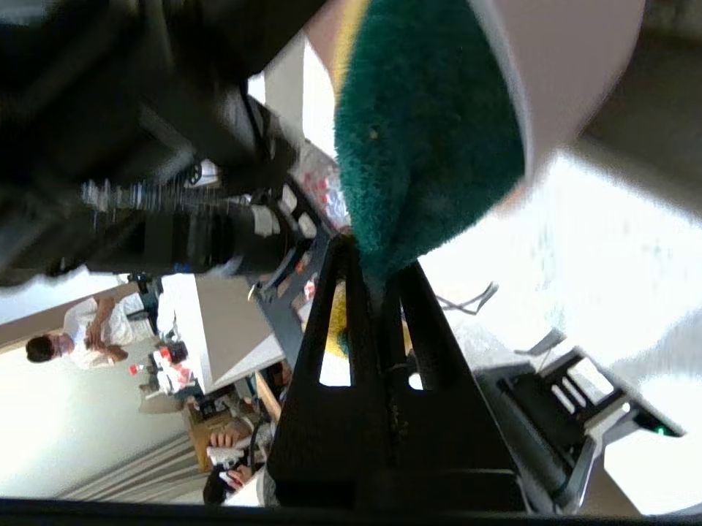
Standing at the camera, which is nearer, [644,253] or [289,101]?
[644,253]

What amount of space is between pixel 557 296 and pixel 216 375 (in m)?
1.52

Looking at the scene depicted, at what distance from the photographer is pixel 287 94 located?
0.48 meters

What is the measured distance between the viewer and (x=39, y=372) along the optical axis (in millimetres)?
3141

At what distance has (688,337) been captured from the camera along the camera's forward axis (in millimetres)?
218

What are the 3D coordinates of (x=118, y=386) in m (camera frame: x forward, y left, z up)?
(3.534, 1.820, -0.966)

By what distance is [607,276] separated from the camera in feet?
0.79

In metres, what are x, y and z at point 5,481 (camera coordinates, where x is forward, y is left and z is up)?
(3.326, 2.595, -1.645)

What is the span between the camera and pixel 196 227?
0.46 m

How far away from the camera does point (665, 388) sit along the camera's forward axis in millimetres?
236

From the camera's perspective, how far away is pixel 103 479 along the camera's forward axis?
376.9cm

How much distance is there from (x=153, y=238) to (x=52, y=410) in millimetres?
3700

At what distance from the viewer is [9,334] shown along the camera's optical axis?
305.0 centimetres

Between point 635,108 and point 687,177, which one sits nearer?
point 687,177

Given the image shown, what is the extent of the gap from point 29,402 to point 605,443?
11.860 feet

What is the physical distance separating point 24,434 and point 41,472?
42.5 centimetres

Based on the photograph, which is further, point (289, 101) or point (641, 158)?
point (289, 101)
